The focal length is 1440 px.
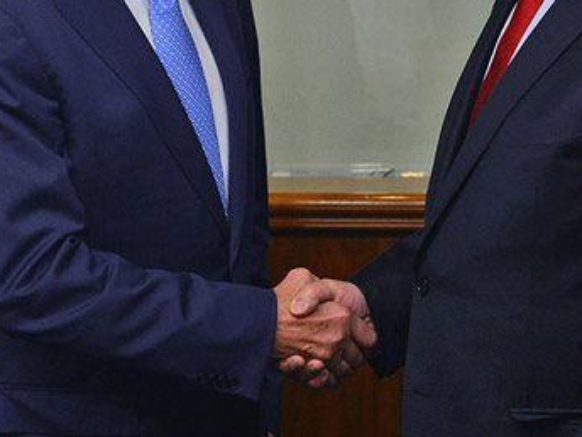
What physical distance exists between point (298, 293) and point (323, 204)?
99 centimetres

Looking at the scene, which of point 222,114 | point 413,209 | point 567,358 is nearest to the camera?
point 567,358

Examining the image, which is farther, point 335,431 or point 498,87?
point 335,431

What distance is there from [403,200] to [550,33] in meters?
1.27

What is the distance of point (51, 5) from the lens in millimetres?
2080

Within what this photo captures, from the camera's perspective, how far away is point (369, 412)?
3.18 metres

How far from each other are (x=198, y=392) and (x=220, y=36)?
553 mm

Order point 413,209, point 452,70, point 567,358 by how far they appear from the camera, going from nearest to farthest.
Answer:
point 567,358 < point 413,209 < point 452,70

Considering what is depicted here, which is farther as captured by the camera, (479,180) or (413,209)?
(413,209)

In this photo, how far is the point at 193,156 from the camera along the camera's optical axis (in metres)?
2.10

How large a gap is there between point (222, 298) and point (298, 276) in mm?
174

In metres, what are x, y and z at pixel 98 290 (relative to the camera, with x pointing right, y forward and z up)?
(-0.26, 1.98, -0.10)

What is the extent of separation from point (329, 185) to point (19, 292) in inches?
56.9

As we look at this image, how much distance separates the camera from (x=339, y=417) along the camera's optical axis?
10.5 feet

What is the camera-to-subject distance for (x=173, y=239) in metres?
2.12

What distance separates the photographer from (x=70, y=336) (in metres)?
1.99

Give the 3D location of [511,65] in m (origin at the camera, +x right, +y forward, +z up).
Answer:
(0.30, 1.92, 0.21)

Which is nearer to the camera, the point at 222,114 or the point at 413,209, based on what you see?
the point at 222,114

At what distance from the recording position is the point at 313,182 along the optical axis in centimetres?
344

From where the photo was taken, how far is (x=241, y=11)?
7.99 feet

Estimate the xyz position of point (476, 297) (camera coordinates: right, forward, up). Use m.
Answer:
(0.25, 1.92, -0.11)

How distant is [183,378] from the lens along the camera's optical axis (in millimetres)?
2034

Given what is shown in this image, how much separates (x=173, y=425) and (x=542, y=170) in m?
0.69
